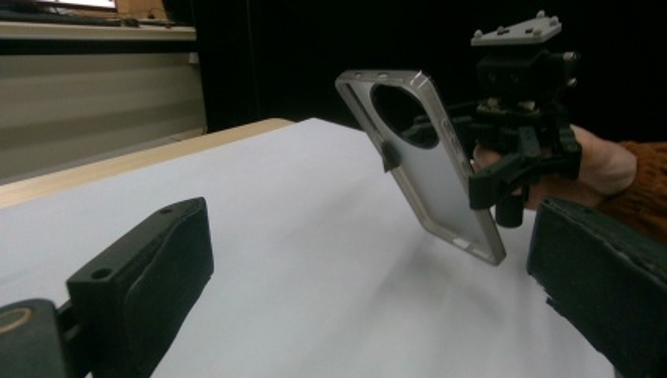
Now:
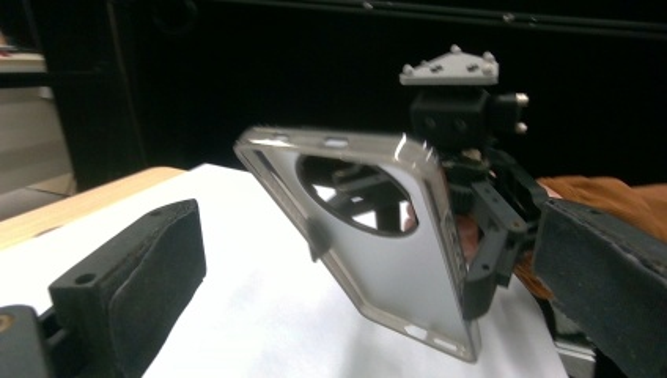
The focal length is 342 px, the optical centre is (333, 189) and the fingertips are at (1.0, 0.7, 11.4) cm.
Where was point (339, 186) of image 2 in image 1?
[416, 125]
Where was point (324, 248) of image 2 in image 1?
[394, 165]
